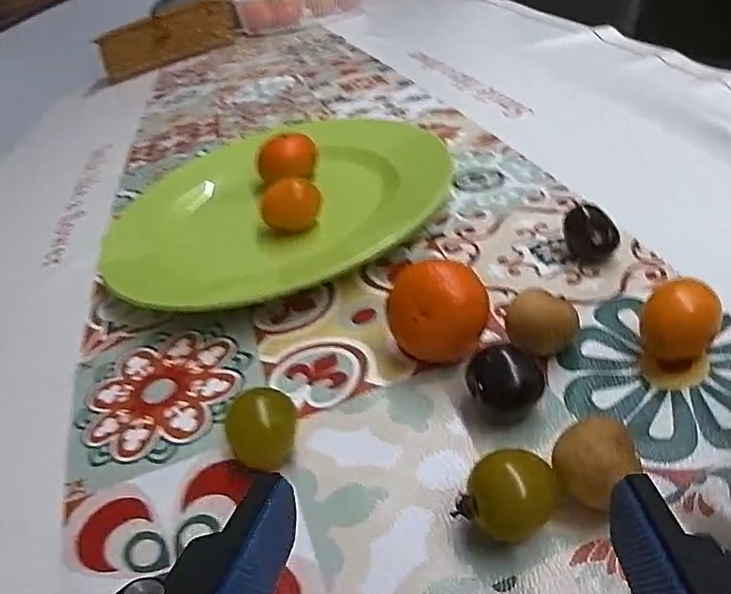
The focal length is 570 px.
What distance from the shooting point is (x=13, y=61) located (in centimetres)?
158.8

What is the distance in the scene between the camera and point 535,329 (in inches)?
8.03

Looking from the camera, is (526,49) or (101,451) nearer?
(101,451)

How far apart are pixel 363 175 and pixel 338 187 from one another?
19 mm

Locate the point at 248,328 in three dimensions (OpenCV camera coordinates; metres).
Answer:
(-0.056, 0.014, 0.268)

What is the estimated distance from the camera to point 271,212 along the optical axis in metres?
0.308

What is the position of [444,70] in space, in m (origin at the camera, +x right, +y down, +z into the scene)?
(0.077, -0.238, 0.560)

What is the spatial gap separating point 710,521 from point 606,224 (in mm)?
150

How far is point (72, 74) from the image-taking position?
1.697 meters

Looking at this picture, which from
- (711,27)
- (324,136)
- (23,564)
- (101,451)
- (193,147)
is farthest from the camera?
(711,27)

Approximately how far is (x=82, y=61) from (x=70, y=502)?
194.1cm

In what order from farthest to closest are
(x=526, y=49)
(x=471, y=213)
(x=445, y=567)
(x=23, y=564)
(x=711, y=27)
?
(x=711, y=27), (x=526, y=49), (x=471, y=213), (x=23, y=564), (x=445, y=567)

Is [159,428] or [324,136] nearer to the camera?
[159,428]

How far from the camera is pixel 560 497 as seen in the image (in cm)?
16.4

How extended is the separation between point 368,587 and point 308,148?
277mm

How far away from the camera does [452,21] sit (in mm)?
777

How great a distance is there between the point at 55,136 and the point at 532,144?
692mm

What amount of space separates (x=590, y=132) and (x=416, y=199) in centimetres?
17.2

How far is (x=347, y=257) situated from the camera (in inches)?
10.41

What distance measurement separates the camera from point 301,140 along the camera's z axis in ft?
1.192

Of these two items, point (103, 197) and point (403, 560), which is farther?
point (103, 197)

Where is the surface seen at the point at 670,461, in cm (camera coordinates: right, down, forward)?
(10.0, 5.5, 16.5)

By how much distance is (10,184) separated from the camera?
599 mm
